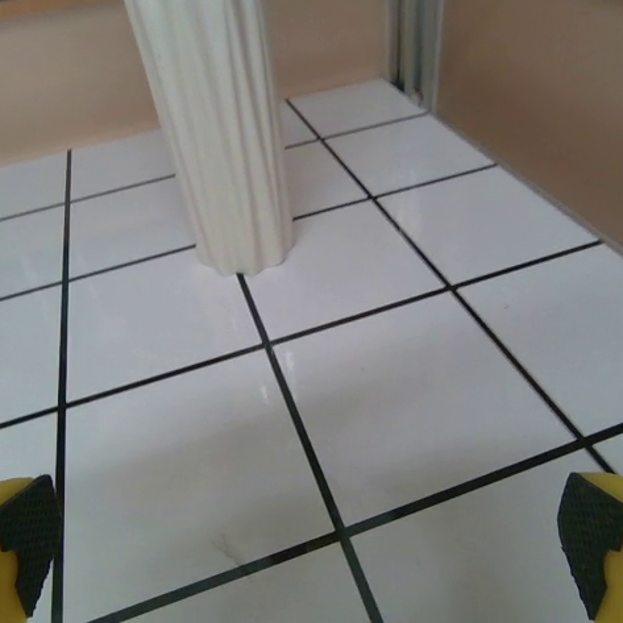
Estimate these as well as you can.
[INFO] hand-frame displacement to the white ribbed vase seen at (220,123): 0.037 metres to the left; 0.044 metres up; 0.180 metres forward.
